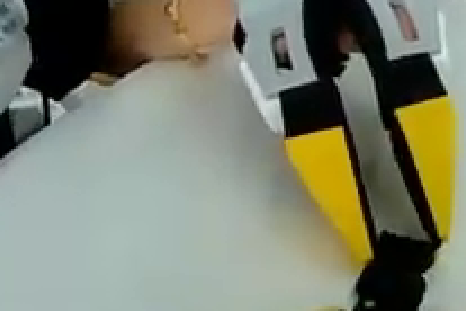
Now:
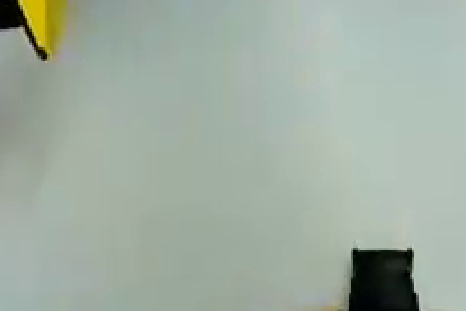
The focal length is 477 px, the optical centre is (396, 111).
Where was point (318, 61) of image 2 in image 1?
out of view
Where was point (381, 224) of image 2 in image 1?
out of view
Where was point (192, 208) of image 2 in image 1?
out of view
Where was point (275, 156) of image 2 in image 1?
out of view
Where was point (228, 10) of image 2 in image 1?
out of view
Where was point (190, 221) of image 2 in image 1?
out of view
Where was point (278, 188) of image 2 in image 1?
out of view
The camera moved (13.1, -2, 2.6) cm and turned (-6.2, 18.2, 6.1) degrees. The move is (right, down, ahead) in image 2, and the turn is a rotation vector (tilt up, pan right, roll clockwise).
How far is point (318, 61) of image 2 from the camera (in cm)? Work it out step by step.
Match in image 1: out of view, so can't triangulate
Depth by eye ≈ 30.3 cm
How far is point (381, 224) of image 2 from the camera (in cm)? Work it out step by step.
Match in image 1: out of view, so can't triangulate
Depth by eye ≈ 17.6 cm
